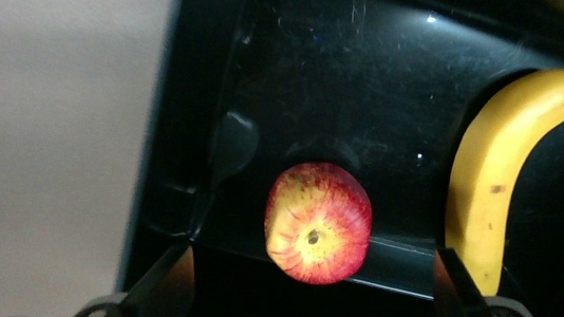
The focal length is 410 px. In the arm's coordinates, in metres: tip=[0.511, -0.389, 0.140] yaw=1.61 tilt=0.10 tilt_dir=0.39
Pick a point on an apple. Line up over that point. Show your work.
Apple: pixel (318, 223)
Where the gripper would land: (316, 197)
Error right in the picture ≈ 0.000 m
Error up in the picture ≈ -0.015 m
Picture right, in the arm's axes = (cos(yaw), sin(yaw)) = (cos(1.61), sin(1.61)) = (-0.039, 0.999)
Picture up, in the arm's axes = (-sin(yaw), cos(yaw)) = (-0.999, -0.039)
Move = error right * picture right + error up * picture up = 0.000 * (-0.039, 0.999) + (-0.015) * (-0.999, -0.039) = (0.015, 0.001) m
Goal = tip + move = (0.511, -0.389) + (0.015, 0.001) = (0.526, -0.388) m
Distance to move = sqrt(0.015^2 + 0.001^2) = 0.015 m
Lined up to begin with (within 0.02 m)? 0.015 < 0.02, so yes
